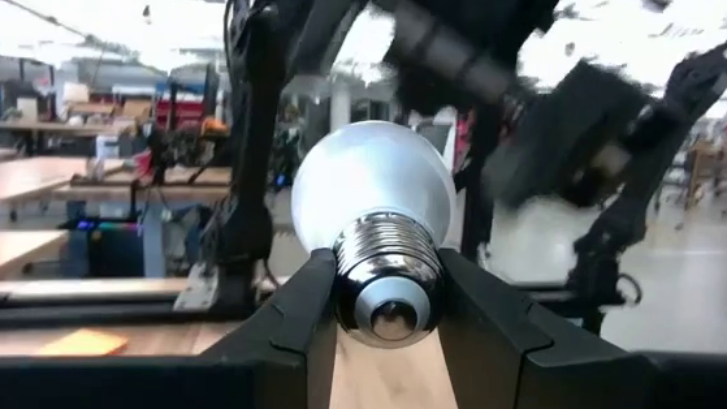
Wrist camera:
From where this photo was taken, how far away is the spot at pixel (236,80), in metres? About 0.508 metres.
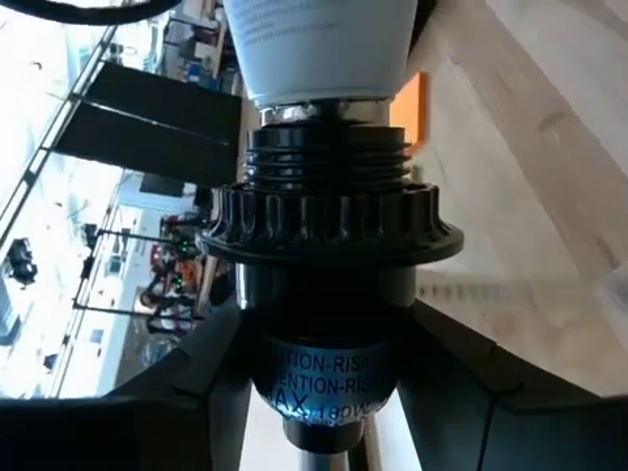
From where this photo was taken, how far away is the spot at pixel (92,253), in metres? About 4.429 metres.
